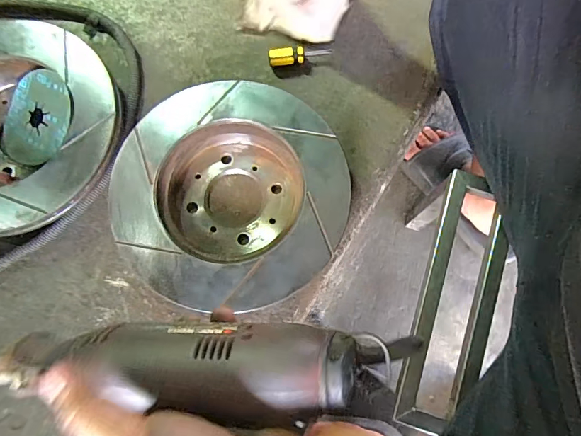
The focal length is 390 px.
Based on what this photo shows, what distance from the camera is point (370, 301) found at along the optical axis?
66.1 cm

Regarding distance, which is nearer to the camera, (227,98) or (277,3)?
(227,98)

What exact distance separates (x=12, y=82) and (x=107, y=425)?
0.492m

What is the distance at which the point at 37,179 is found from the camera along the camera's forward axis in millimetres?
430

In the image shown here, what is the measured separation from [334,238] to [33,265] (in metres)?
0.339

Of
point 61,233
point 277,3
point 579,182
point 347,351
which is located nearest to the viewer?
point 347,351

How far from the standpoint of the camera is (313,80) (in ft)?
1.640

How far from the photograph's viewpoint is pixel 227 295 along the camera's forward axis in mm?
390

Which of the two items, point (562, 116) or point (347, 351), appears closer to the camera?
point (347, 351)

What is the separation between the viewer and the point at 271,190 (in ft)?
1.506

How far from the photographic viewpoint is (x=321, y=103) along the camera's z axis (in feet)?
1.612

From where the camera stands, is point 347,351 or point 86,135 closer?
point 347,351

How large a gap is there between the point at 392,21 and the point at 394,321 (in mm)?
451

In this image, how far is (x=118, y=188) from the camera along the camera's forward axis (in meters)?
0.424

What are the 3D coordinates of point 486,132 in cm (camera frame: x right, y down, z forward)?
(19.9, -8.7, 39.9)

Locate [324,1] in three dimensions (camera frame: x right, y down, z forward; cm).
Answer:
(4.2, -26.9, 49.0)

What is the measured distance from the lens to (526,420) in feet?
0.944

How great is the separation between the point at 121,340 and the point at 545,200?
34.8 centimetres

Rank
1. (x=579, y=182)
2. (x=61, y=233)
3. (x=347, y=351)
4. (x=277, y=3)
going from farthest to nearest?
(x=277, y=3) > (x=61, y=233) > (x=579, y=182) > (x=347, y=351)

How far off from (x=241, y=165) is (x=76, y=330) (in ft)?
0.842

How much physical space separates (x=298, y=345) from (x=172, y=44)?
45.9 centimetres

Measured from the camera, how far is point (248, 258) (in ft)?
1.345

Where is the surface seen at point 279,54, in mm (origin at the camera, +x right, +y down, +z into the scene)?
(-13, -201, 482)
